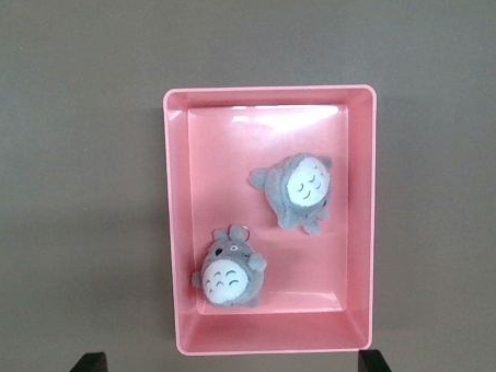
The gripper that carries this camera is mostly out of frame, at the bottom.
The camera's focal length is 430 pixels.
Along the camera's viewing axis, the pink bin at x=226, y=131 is fifty-eight centimetres out.
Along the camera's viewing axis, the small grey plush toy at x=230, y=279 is fifty-four centimetres out.
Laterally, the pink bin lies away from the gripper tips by three centimetres to the left.
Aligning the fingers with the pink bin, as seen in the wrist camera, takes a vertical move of eleven centimetres up.
